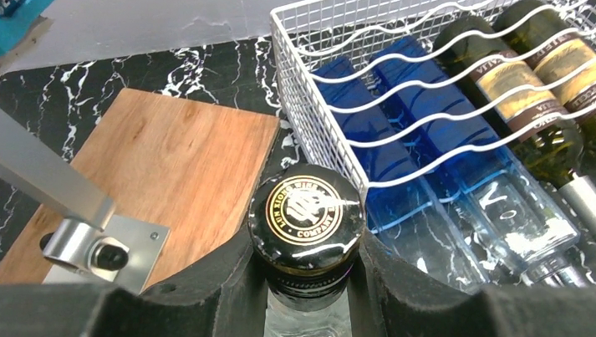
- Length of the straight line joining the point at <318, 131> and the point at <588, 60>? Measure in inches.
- 12.4 inches
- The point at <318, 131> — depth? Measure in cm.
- 30.8 centimeters
